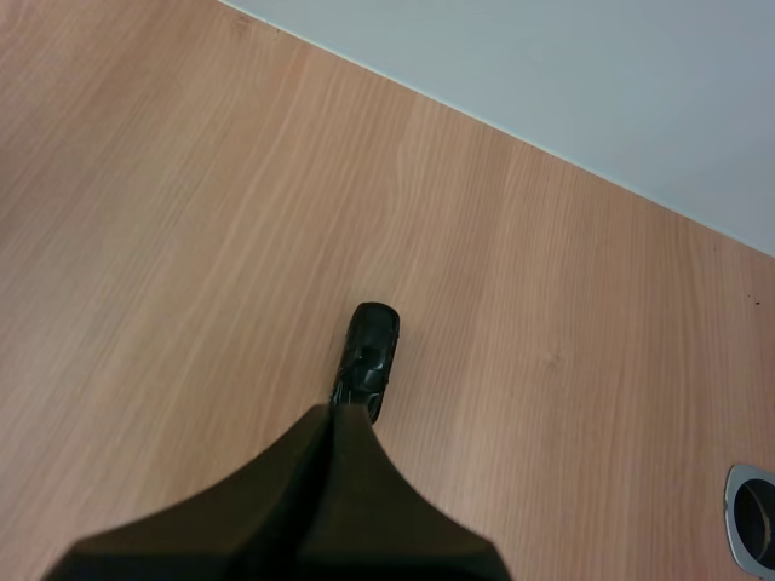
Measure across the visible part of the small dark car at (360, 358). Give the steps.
Actual size ≈ 2.8 cm
Opposite edges: (342, 354), (392, 367)
Size in pixels = sqrt((392 - 342)^2 + (367 - 354)^2) = 52 px
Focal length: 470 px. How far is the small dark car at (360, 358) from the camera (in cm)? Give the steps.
Depth = focal length * actual size / size in pixels = 470 * 2.8 / 52 = 25.3 cm
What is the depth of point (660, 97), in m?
0.30
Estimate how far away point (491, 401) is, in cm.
28.7
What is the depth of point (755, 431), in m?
0.34
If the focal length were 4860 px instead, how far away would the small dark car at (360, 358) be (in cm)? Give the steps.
Depth = focal length * actual size / size in pixels = 4860 * 2.8 / 52 = 261.7 cm
